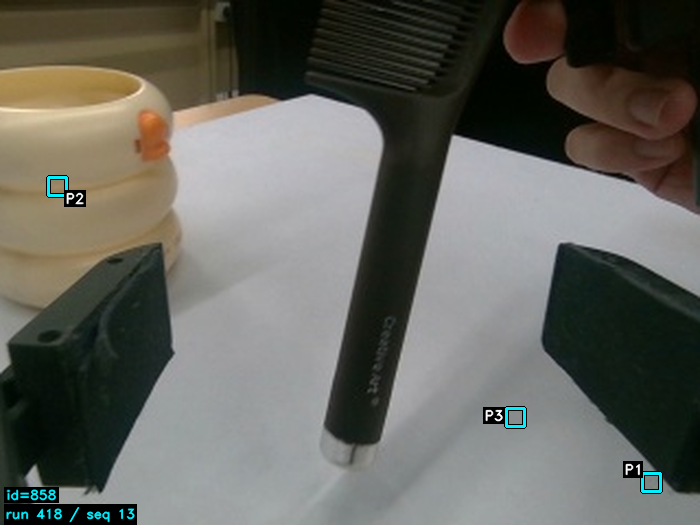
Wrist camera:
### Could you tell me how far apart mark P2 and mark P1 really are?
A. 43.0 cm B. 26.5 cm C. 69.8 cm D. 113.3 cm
B. 26.5 cm

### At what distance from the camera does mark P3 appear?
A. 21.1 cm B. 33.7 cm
A. 21.1 cm

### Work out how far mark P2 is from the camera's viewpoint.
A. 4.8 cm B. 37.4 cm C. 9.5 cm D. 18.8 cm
D. 18.8 cm

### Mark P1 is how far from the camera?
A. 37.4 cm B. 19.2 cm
B. 19.2 cm

